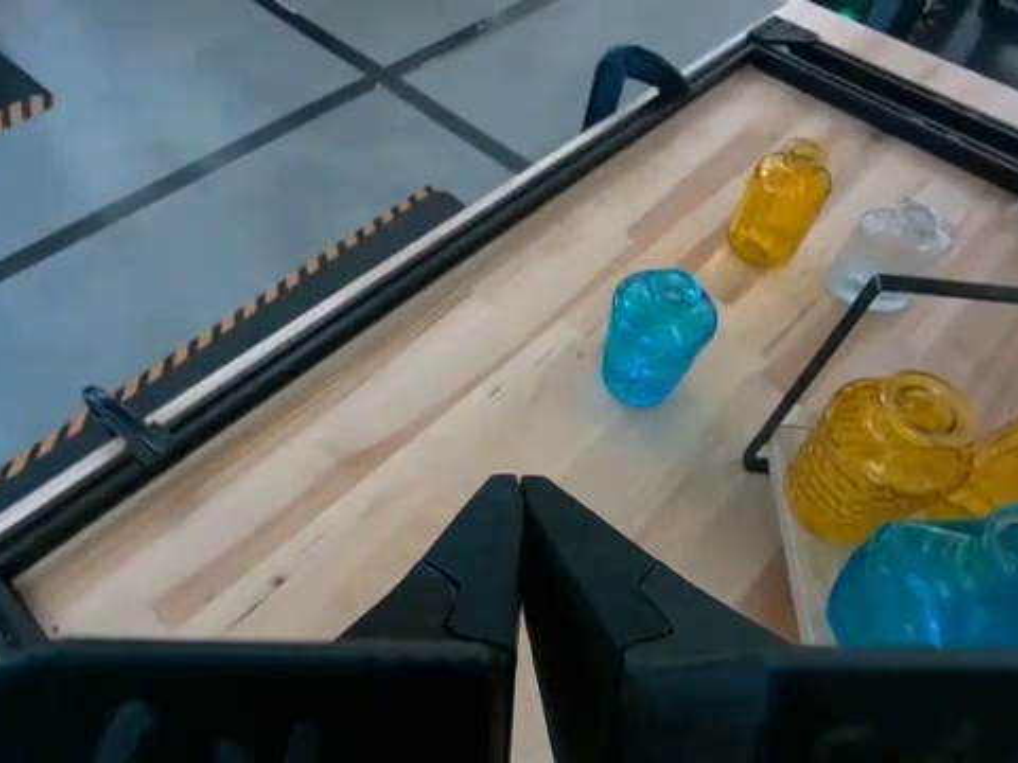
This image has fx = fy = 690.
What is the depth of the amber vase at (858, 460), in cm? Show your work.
Actual size ≈ 10.5 cm
Edge pixels: (789, 497), (967, 403)
Size in the image = √((967 - 789)² + (497 - 403)²) = 201 px
Distance = focal length × actual size / size in the image = 690 × 10.5 / 201 = 36.0 cm
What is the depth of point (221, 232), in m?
1.81
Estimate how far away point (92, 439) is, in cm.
143.0
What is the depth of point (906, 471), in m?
0.34
